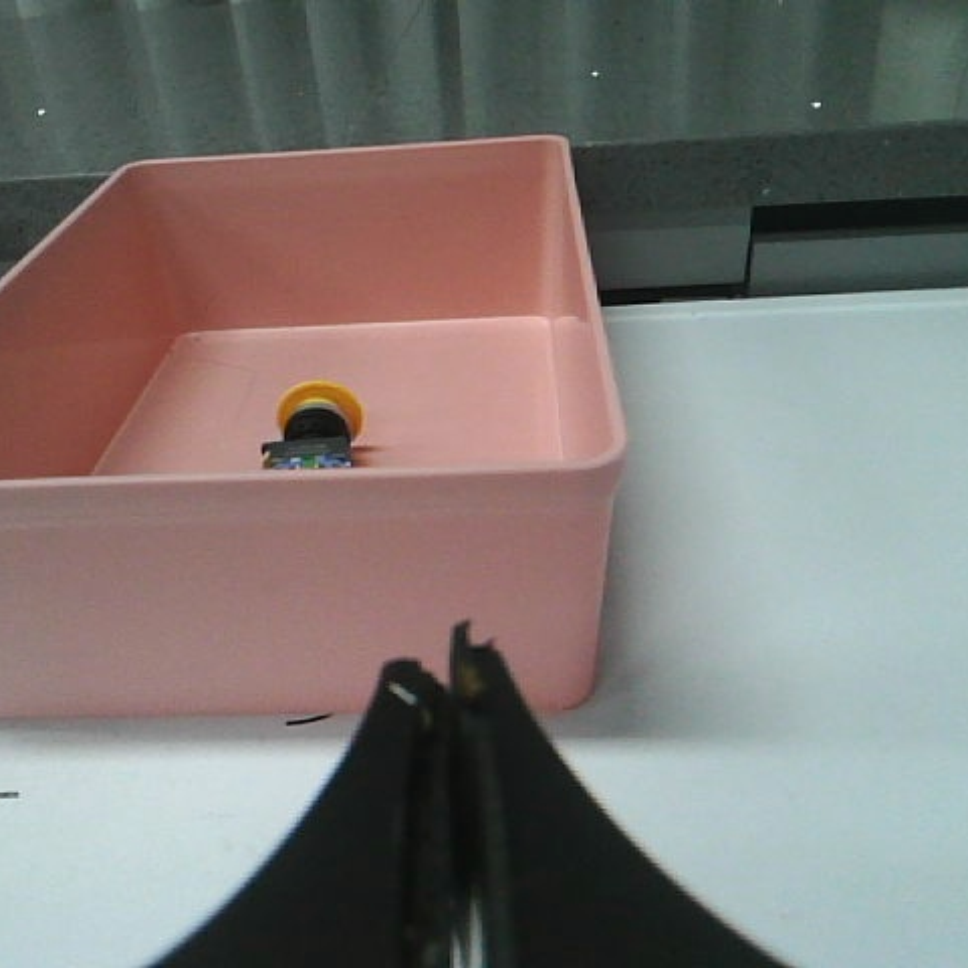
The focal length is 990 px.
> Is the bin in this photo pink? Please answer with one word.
Yes
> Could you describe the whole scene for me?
A pink plastic bin sits on a white surface, holding a small device with a round yellow top and a black body. Dark gripper fingers reach in from the bottom of the view, and a grey, ridged backdrop is visible behind the bin.
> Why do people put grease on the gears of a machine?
Grease reduces friction and wear so the gears turn smoothly and last longer.
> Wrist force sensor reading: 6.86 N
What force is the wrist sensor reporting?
The wrist sensor is reporting 6.86 N.
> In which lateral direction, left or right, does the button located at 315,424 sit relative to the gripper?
left
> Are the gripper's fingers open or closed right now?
Closed, or very nearly so
